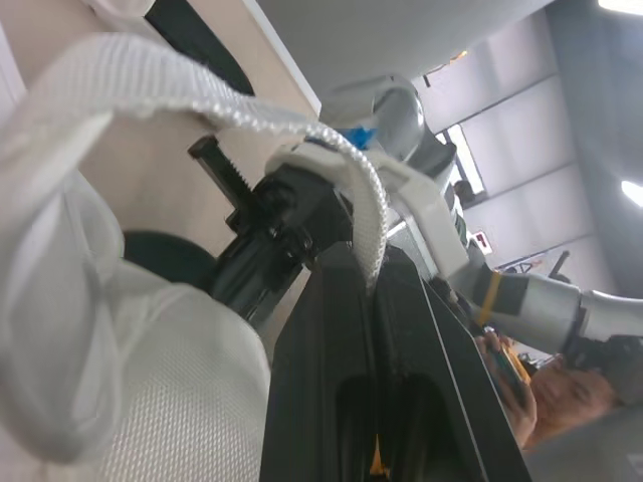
[request] How far is the point at (219, 273) from me, looking through this camera? (Unit: millimeters)
[reply] 184 mm
[request] Work out whether the point at (215, 296) or the point at (207, 403) is the more distant one.
[reply] The point at (215, 296)
[request] From where this photo was taken, how far away is the point at (447, 227)? (Unit: millimeters)
[reply] 152 mm
